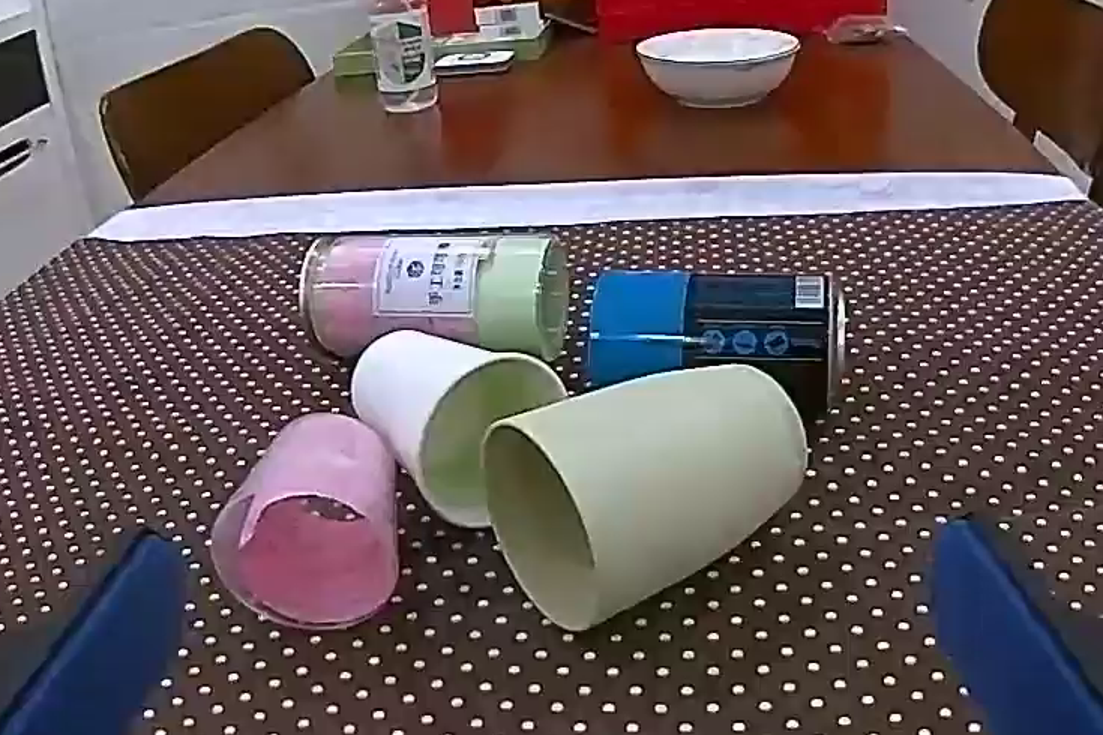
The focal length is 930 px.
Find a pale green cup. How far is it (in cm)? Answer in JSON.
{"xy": [629, 488], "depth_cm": 28.7}
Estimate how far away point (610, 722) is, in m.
0.275
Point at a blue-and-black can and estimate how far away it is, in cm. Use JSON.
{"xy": [646, 324], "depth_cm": 40.4}
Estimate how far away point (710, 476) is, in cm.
30.5
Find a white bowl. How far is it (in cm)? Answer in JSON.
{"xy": [704, 68], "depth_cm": 86.7}
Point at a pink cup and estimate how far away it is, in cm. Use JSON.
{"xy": [305, 548], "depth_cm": 31.4}
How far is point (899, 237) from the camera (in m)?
0.586
